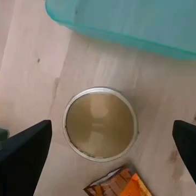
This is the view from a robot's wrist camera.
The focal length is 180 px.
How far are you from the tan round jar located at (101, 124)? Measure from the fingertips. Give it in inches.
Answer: 1.0 inches
